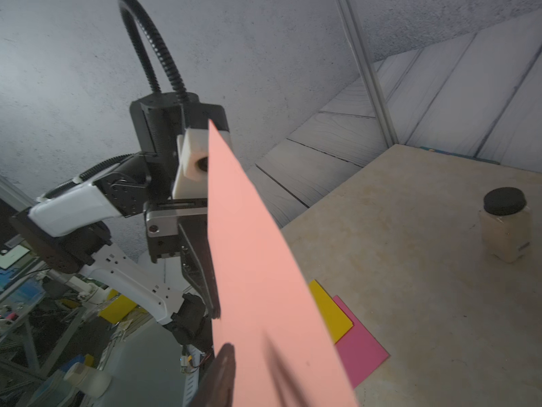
Looking at a transparency of this image from the side where it reads correctly, is the spice jar to the left or right?
Right
Would a gripper starting at the left edge of the image have less or more risk of hitting the spice jar than one at the right edge?
Less
